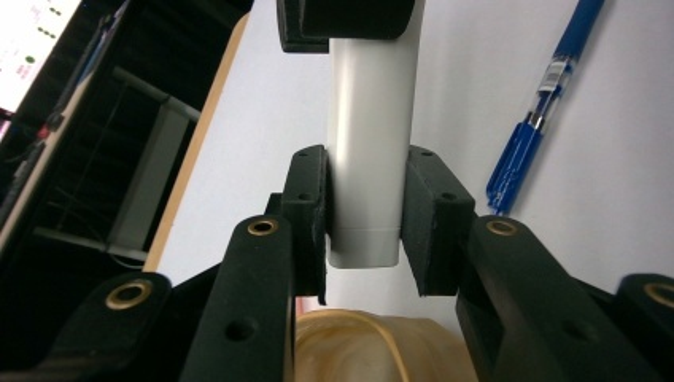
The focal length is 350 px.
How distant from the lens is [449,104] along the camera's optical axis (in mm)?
218

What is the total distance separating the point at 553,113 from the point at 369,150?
127mm

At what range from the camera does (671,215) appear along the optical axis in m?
0.130

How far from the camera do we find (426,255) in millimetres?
86

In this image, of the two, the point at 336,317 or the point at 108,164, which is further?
the point at 108,164

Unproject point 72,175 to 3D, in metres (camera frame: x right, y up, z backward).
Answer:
(-1.298, 0.076, -1.680)

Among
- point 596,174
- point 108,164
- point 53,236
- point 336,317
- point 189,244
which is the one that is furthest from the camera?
point 108,164

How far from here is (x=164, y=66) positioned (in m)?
2.119

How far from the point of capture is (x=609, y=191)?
14.6cm

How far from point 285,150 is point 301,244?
25.0 centimetres

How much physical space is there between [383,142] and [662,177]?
0.122 metres

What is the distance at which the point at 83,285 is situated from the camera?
149.8 centimetres

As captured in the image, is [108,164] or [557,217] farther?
[108,164]

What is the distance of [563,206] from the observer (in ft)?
0.510

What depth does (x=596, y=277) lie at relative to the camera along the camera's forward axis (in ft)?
0.454

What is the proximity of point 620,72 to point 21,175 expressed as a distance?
5.336 feet

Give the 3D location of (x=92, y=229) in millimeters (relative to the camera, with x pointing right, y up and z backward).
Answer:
(-1217, -193, -1709)

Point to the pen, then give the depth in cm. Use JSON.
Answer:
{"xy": [539, 109], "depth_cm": 17.1}
